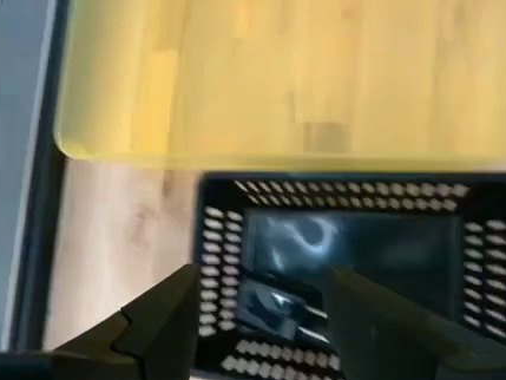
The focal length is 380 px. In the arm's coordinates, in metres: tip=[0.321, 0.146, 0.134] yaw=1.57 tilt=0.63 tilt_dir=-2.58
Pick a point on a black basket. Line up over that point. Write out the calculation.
Black basket: pixel (461, 207)
Spot straight below the gripper: (328, 283)
Error right in the image: about 0.072 m
Error up in the image: about 0.038 m
Image right, in the arm's axes = (cos(yaw), sin(yaw)) = (cos(1.57), sin(1.57)) = (0.001, 1.000)
Image up, in the arm's axes = (-sin(yaw), cos(yaw)) = (-1.000, 0.001)
Move = error right * image right + error up * image up = 0.072 * (0.001, 1.000) + 0.038 * (-1.000, 0.001) = (-0.038, 0.072) m
New position = tip + move = (0.321, 0.146) + (-0.038, 0.072) = (0.283, 0.218) m
Distance to move = sqrt((-0.038)^2 + 0.072^2) = 0.081 m
Lined up before moving (within 0.02 m)? 0.081 >= 0.02, so no
